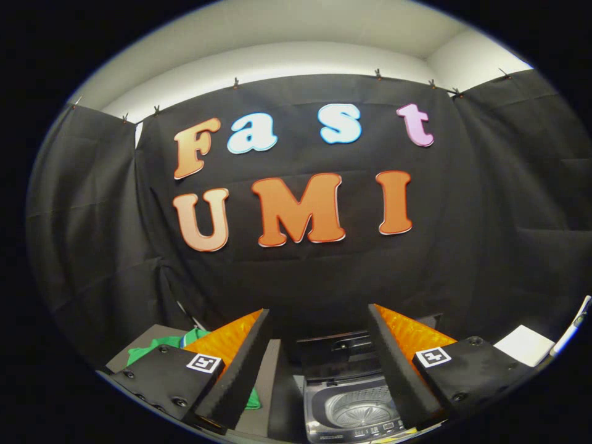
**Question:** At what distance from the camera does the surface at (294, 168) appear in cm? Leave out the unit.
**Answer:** 81.0

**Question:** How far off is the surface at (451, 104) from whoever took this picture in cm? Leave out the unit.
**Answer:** 74.2

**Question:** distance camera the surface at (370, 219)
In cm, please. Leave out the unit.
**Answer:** 80.9

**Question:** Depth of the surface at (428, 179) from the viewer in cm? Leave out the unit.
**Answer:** 79.1

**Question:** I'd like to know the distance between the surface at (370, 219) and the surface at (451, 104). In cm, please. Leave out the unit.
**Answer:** 111.8

